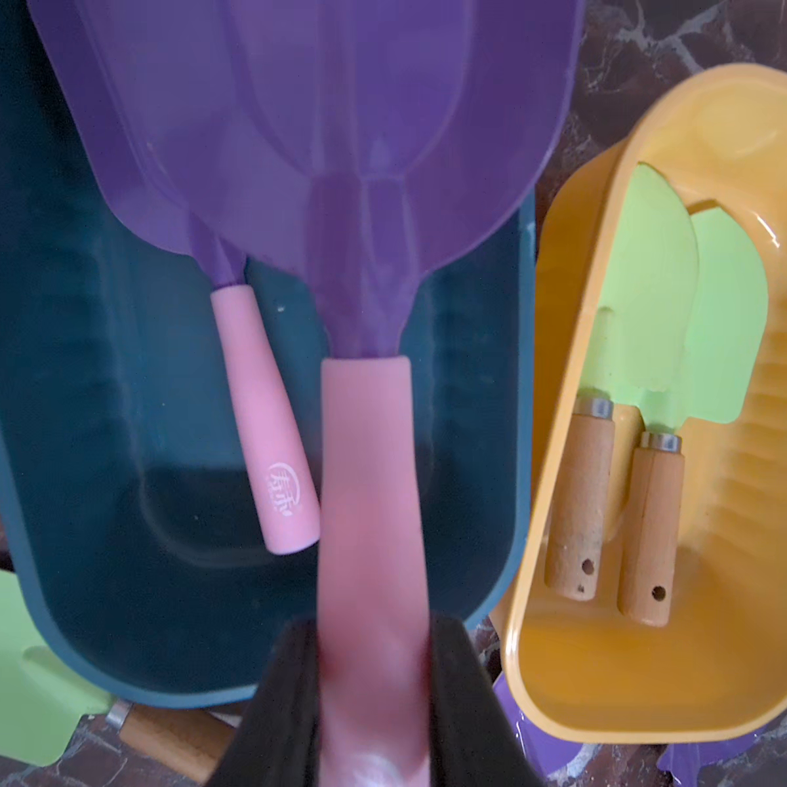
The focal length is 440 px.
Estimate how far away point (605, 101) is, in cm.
20.5
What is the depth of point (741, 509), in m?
0.242
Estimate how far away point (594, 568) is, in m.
0.207
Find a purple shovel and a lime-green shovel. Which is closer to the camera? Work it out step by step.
Purple shovel: at (148, 208), depth ≈ 16.5 cm
Lime-green shovel: at (729, 307), depth ≈ 22.4 cm
Depths: 16.5 < 22.4
Closer to the camera: purple shovel
